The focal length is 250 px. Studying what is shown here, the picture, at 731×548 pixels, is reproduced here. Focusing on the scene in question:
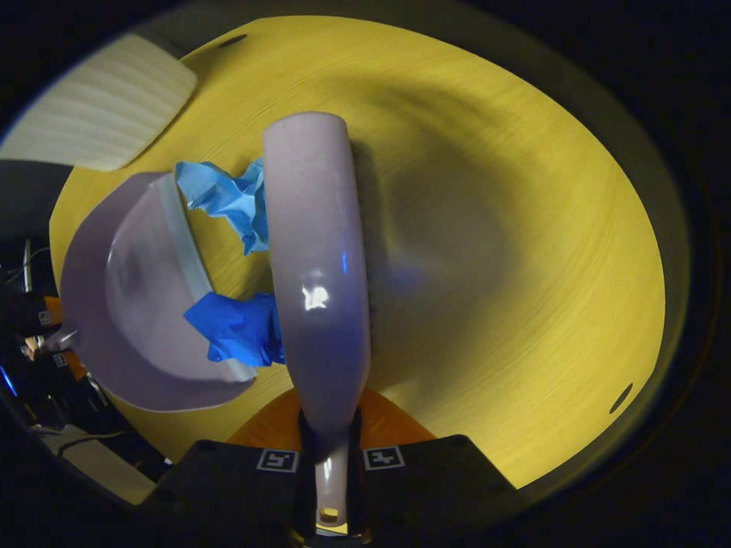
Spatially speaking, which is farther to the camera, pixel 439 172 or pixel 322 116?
pixel 439 172

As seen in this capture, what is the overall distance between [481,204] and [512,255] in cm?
3.7

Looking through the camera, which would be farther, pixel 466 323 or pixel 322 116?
pixel 466 323

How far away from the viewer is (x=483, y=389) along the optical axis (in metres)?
0.136

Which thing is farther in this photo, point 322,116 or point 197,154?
point 197,154

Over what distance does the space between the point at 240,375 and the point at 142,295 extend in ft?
0.421

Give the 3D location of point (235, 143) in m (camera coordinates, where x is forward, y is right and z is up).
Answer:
(0.129, -0.085, 0.105)

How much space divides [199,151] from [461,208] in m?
0.190

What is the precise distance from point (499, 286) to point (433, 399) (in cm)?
9.2

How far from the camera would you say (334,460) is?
3.64 inches

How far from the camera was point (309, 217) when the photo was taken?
86 mm

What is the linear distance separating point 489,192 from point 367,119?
84 millimetres

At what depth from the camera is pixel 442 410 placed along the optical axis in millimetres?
141

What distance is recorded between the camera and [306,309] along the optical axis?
3.49 inches

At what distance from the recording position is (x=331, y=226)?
0.088 meters

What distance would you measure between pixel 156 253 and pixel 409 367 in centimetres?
21.5

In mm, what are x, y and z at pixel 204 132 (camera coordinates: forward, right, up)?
(131, -120, 131)

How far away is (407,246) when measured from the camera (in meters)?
0.128

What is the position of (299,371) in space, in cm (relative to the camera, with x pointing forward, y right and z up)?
(9.3, -2.7, -4.7)

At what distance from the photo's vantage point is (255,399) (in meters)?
0.156

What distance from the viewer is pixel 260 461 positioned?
5.2cm
